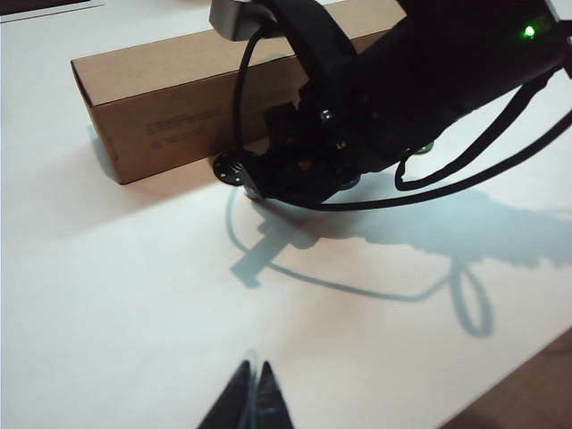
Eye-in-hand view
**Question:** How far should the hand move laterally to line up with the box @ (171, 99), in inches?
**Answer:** 3 in to the left to line up with the box @ (171, 99).

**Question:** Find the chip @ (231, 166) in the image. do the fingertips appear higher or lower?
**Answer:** In the image, the fingertips appear lower than the chip @ (231, 166).

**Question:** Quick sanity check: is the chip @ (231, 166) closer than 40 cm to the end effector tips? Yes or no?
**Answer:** Yes

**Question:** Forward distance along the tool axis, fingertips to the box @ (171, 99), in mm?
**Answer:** 214 mm.

